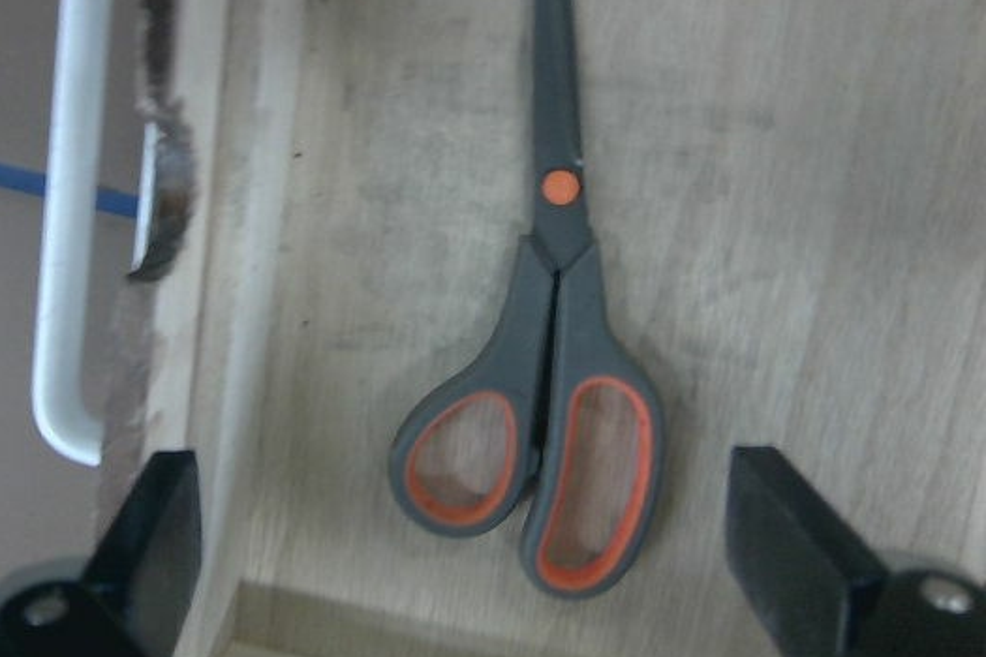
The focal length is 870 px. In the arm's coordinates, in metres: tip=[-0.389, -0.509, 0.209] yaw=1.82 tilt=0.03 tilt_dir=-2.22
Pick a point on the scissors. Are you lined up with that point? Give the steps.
Scissors: at (554, 412)
Going straight down, the gripper lands at: (439, 391)
Gap right in the picture ≈ 0.033 m
Gap up in the picture ≈ -0.005 m
Picture right, in the arm's axes = (cos(yaw), sin(yaw)) = (cos(1.82), sin(1.82)) = (-0.247, 0.969)
Picture up, in the arm's axes = (-sin(yaw), cos(yaw)) = (-0.969, -0.247)
Move = gap right · picture right + gap up · picture up = 0.033 · (-0.247, 0.969) + (-0.005) · (-0.969, -0.247) = (-0.003, 0.033) m
Goal = tip + move = (-0.389, -0.509) + (-0.003, 0.033) = (-0.392, -0.476) m
Length of the move = √((-0.003)² + 0.033²) = 0.033 m
Lined up (within 0.02 m)? 0.033 ≥ 0.02, so no
